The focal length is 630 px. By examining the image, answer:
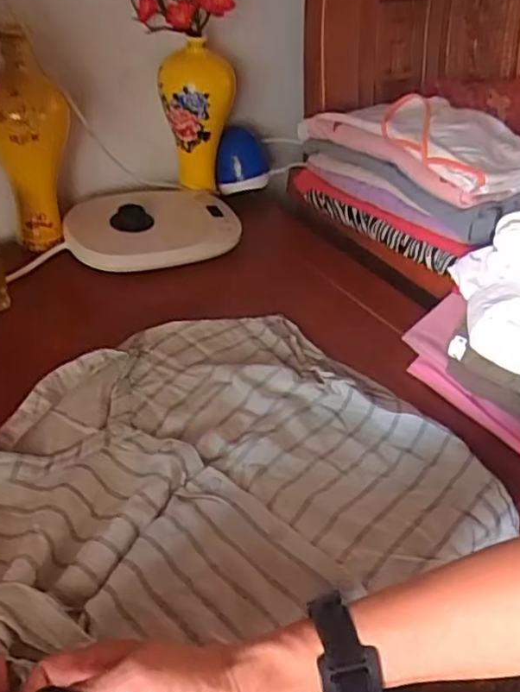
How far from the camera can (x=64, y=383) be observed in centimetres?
61.7

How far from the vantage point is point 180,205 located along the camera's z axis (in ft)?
2.746

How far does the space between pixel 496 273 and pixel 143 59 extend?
0.489 metres

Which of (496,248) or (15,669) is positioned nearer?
(15,669)

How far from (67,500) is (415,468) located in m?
0.311

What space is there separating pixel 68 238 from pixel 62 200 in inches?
2.46

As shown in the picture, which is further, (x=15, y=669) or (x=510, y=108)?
(x=510, y=108)

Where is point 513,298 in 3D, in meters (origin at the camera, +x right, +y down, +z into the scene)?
(0.235, -0.043, 0.586)

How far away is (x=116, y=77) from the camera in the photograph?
800 mm

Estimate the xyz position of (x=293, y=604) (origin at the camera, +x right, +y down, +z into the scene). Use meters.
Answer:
(0.025, 0.197, 0.465)

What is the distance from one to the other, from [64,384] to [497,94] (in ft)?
2.734

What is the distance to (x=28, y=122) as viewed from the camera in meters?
0.691

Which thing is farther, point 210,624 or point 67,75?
point 67,75

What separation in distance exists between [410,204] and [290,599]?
0.480 meters

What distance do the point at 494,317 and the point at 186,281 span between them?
38.3 cm

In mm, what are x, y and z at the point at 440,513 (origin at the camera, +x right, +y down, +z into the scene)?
(158, 147, 541)

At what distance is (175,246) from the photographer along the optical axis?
811mm

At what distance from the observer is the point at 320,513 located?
0.532 meters

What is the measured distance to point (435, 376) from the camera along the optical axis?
66.4cm

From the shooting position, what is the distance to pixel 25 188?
2.476 ft

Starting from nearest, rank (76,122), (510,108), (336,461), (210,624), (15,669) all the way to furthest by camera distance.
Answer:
(15,669) < (210,624) < (336,461) < (76,122) < (510,108)

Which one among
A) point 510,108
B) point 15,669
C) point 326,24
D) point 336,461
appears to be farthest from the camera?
point 510,108

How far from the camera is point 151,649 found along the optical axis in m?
0.355
